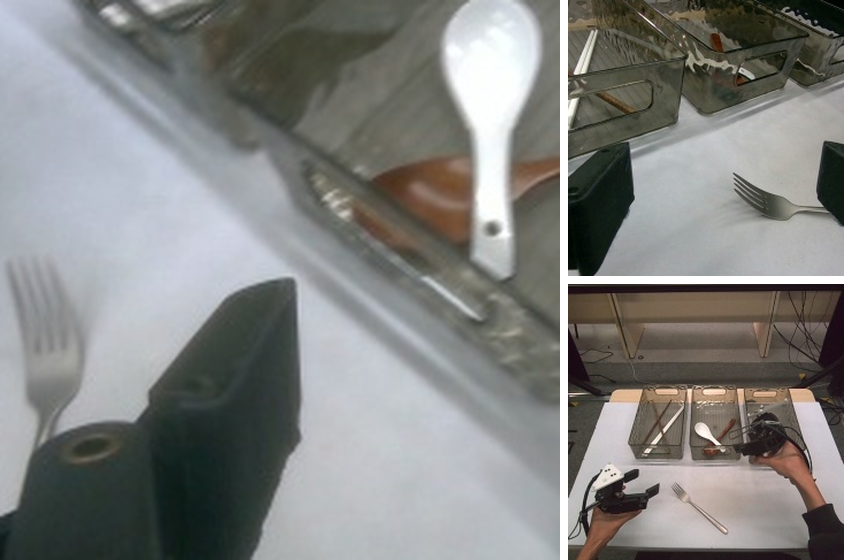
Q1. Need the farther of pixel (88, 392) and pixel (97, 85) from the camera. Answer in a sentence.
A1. Between pixel (97, 85) and pixel (88, 392), the one that lies farther from the camera is pixel (97, 85).

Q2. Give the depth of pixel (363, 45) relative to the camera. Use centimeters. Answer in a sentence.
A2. Pixel (363, 45) appears at a camera distance of 31.2 centimetres.

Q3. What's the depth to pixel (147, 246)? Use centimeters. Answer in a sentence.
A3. Looking through the camera, pixel (147, 246) is about 30.0 centimetres away.

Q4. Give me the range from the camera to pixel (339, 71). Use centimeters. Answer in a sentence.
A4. Pixel (339, 71) is at a depth of 31.0 centimetres.

